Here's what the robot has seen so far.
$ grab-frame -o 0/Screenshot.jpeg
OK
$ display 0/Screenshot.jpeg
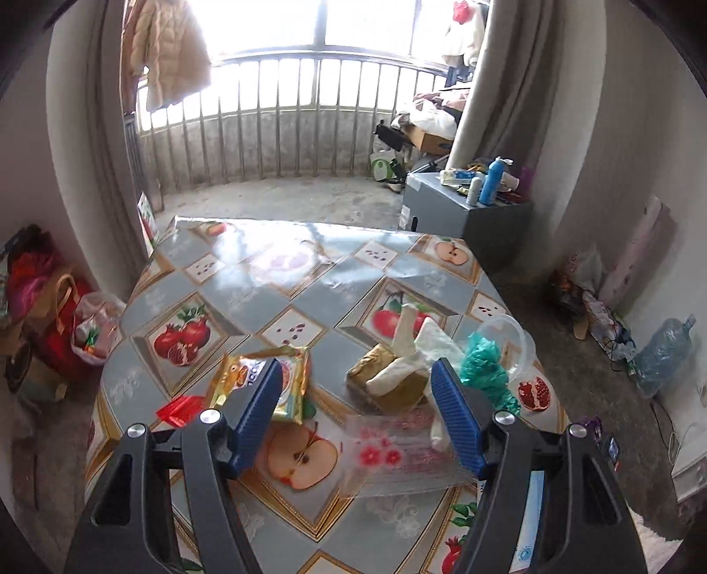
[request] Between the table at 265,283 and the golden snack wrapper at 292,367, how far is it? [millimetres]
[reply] 163 mm.
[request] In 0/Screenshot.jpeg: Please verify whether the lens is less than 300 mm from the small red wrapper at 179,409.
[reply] Yes.
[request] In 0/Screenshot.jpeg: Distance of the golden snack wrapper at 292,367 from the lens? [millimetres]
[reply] 272 mm.
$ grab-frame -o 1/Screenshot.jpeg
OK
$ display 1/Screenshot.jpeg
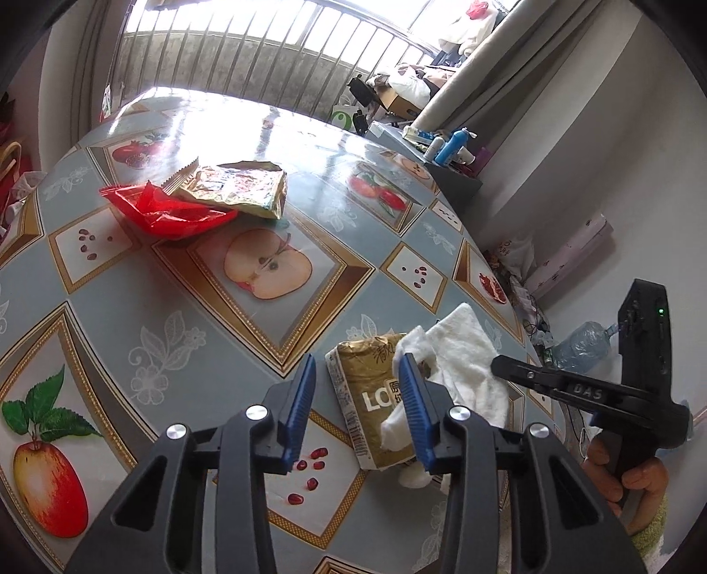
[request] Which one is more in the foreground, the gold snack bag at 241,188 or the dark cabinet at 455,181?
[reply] The gold snack bag.
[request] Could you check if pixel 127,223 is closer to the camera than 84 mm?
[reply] No.
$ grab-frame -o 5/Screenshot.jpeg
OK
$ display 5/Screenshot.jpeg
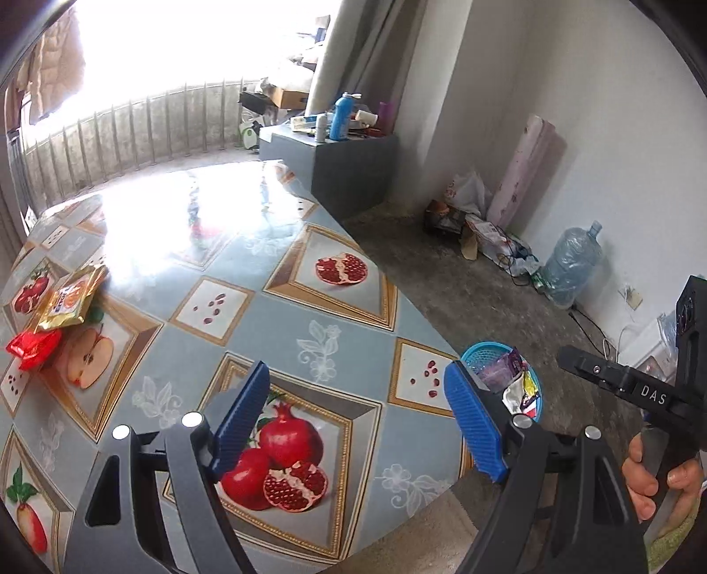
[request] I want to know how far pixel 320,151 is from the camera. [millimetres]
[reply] 860 mm.
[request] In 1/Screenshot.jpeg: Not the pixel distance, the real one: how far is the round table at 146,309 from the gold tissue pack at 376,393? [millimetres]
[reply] 144 mm.
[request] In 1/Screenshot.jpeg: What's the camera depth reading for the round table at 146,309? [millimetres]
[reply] 129 mm.
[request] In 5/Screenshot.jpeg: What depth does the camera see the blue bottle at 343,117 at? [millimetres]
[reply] 847 mm.
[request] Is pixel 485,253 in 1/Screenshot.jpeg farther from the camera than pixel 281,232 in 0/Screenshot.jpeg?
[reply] Yes.
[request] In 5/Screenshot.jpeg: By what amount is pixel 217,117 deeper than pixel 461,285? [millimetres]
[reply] 507 mm.
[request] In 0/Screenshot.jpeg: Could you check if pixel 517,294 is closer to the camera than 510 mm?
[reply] No.
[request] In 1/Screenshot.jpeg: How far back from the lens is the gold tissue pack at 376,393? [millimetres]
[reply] 138 mm.
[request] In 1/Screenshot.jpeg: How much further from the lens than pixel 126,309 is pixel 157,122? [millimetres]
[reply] 123 mm.
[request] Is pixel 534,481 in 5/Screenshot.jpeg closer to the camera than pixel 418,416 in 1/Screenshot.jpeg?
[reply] Yes.
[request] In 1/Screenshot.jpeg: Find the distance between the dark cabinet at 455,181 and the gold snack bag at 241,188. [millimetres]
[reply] 1131 mm.
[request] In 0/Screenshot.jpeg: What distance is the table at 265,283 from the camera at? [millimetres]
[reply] 388 mm.
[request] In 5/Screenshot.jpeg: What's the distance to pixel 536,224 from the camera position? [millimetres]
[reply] 1323 mm.
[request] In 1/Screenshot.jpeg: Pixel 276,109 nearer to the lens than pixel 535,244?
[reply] Yes.
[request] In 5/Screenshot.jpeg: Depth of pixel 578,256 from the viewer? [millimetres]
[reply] 981 mm.
